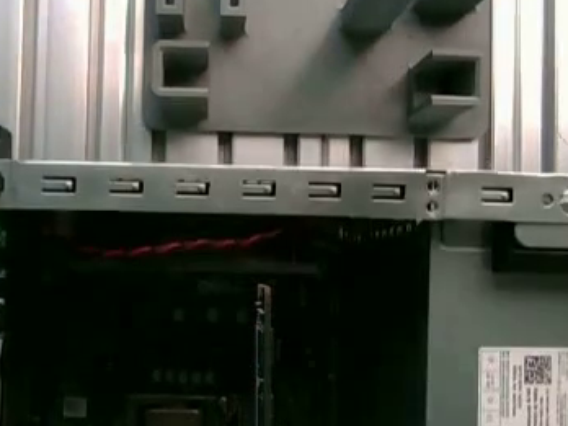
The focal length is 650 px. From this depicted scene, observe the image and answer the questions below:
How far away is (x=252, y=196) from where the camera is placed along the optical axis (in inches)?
8.53

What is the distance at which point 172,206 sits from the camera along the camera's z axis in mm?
213

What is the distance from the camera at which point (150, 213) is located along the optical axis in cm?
21.8

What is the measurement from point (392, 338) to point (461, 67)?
17.2cm

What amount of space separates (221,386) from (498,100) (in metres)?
0.240

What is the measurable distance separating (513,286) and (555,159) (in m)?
0.201

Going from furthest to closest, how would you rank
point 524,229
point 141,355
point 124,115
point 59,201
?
point 124,115
point 141,355
point 524,229
point 59,201

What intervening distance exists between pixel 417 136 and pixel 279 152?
0.083 m

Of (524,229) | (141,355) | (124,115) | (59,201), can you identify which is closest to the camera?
(59,201)

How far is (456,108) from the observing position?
369 millimetres

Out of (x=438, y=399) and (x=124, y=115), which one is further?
(x=124, y=115)

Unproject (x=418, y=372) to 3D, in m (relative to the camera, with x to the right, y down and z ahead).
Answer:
(0.050, 0.060, 0.242)

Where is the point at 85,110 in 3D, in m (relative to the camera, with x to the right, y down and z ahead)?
(-0.117, -0.061, 0.378)

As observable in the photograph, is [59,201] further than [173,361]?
No

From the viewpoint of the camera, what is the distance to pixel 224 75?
1.267ft

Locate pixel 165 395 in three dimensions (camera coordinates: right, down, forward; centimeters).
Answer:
(-6.6, 10.2, 35.3)

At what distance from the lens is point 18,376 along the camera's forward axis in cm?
29.6

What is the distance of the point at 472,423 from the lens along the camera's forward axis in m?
0.235

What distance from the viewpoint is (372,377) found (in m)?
0.310

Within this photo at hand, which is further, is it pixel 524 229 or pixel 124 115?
pixel 124 115

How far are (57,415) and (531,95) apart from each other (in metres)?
0.340

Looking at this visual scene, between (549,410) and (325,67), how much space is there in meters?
0.233

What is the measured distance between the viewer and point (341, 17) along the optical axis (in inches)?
15.57
